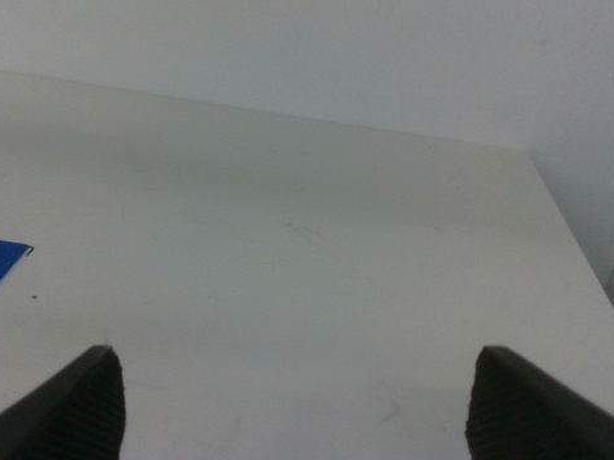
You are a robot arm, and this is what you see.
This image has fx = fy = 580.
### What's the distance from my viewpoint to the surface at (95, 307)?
~33 cm

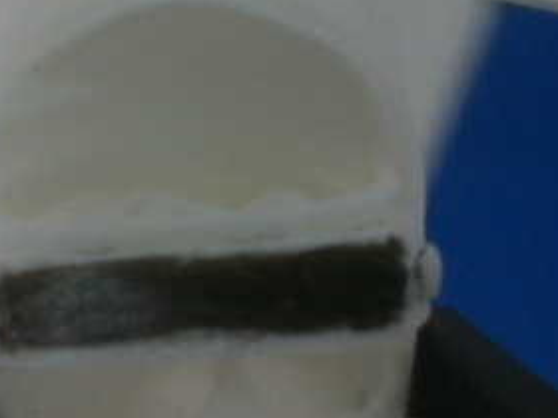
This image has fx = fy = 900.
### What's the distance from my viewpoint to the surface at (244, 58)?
~9 cm

